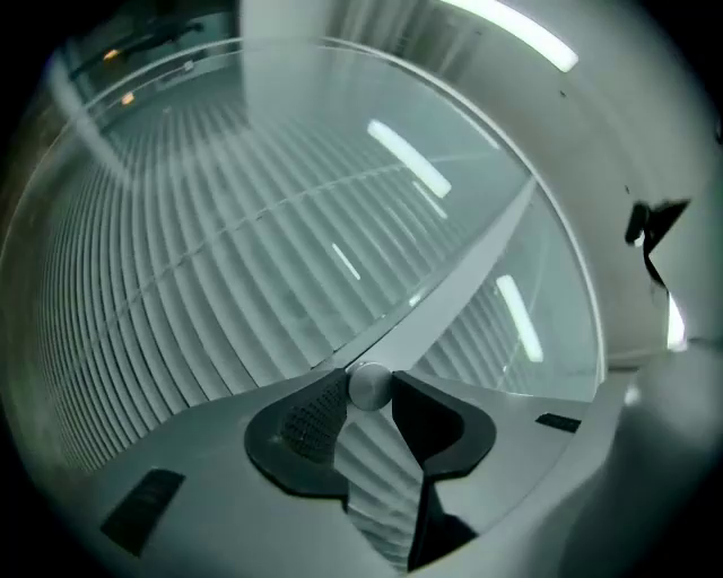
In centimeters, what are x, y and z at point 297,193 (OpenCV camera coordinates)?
(-7.5, -10.8, 17.2)

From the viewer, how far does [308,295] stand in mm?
147

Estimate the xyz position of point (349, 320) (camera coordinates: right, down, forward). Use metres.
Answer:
(-0.013, 0.028, 0.151)

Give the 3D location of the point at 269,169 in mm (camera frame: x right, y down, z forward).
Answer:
(-116, -146, 168)

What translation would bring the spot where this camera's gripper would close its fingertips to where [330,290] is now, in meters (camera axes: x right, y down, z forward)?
(-0.039, -0.052, 0.045)

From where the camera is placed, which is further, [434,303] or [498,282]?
[498,282]

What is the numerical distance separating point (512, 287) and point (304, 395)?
382 millimetres

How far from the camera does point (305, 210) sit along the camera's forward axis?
17.0 centimetres

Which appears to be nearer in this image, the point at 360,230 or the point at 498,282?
the point at 360,230

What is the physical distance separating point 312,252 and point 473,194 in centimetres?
35.0

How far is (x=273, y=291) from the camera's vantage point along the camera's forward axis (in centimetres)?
13.8

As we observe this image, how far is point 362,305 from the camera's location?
16.0 centimetres

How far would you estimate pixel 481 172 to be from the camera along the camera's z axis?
354mm

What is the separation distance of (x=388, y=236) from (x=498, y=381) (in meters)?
0.28

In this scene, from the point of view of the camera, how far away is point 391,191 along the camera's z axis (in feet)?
0.72

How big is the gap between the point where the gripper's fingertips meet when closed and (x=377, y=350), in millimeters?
12

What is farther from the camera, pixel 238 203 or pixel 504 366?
pixel 504 366

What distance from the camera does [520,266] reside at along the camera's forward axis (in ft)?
1.01

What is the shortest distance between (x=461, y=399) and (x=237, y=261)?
191 mm

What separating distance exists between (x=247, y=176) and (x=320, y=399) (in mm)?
236

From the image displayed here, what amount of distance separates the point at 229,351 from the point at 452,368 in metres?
0.23

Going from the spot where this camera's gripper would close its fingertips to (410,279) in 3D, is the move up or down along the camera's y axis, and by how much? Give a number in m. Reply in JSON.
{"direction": "up", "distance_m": 0.064}

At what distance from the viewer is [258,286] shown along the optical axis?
5.28 inches

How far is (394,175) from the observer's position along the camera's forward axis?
0.760 feet

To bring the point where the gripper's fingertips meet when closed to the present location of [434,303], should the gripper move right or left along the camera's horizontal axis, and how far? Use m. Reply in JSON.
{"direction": "right", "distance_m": 0.054}
